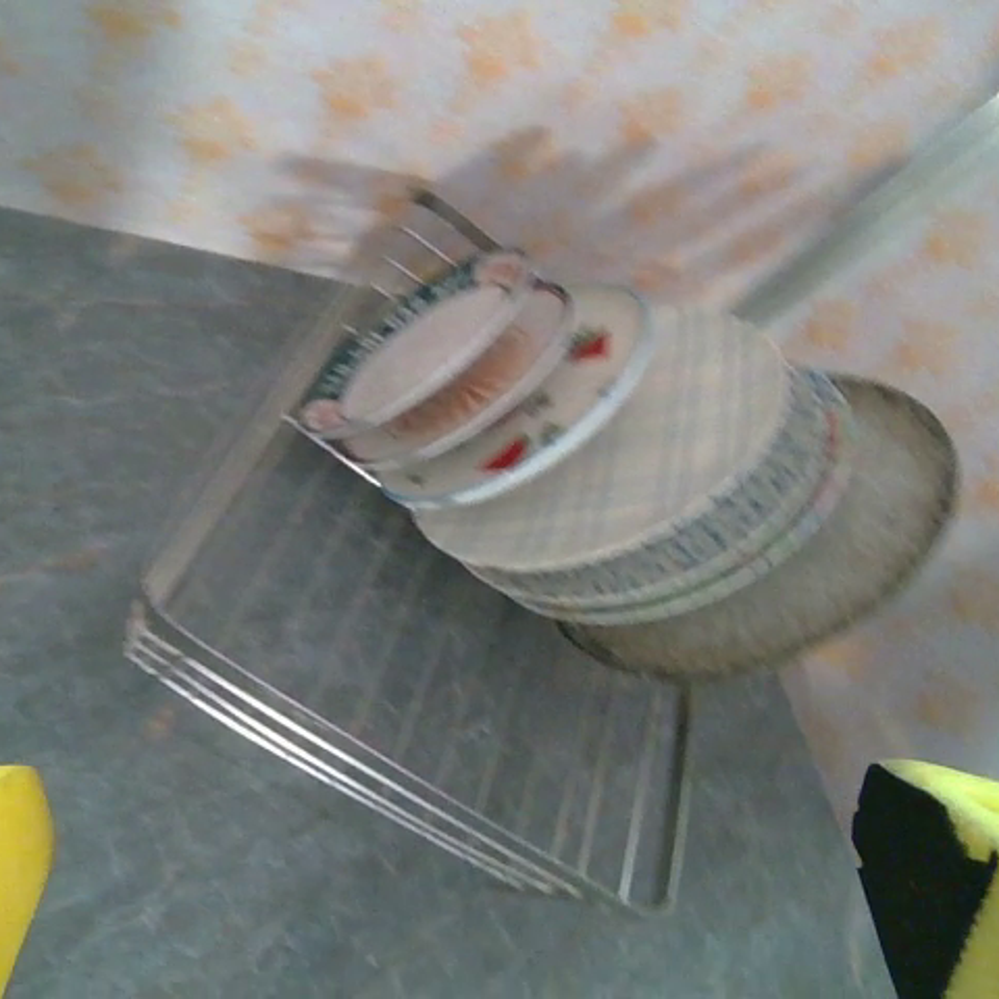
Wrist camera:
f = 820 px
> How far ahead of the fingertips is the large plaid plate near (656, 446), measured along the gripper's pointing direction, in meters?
Estimated 0.39 m.
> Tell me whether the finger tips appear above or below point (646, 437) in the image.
The finger tips appear below point (646, 437) in the image.
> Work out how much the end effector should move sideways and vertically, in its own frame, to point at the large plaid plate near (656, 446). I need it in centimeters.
It's 12 cm right and 11 cm down.
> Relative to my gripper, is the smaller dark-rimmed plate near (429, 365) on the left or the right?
Left for the smaller dark-rimmed plate near (429, 365).
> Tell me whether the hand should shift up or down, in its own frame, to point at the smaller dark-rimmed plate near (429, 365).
You'd move down.
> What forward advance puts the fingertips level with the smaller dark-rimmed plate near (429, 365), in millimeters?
411 mm forward.
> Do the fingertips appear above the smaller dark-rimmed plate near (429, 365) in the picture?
No.
